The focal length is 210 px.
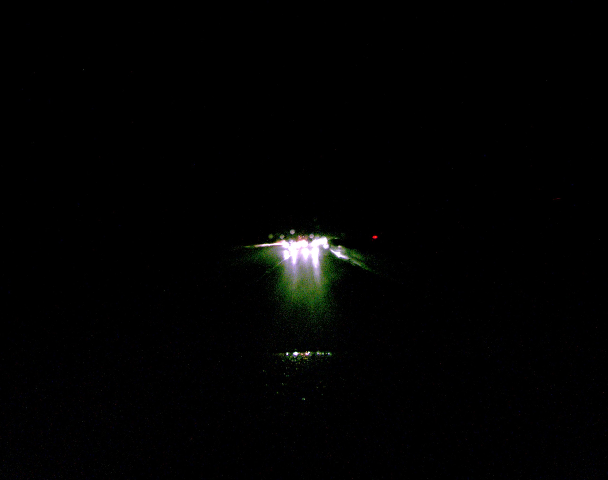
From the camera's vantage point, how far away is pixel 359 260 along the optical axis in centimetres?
1309

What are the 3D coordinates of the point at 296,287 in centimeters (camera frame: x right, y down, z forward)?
(-30, 159, 751)

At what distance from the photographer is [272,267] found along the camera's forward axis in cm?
1341

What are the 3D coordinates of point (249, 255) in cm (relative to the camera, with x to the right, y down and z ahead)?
(-654, 153, 2505)

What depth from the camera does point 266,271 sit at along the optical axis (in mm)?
11854

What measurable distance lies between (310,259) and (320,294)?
16.6m

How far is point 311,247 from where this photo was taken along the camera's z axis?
43564 millimetres

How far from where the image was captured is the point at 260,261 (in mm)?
17410

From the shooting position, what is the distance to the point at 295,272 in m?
11.0

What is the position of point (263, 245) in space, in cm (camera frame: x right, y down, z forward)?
(-1070, 75, 5421)

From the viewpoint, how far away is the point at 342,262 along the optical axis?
14965mm

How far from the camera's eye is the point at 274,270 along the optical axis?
479 inches

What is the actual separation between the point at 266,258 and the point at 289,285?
41.5ft

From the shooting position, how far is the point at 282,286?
25.5ft
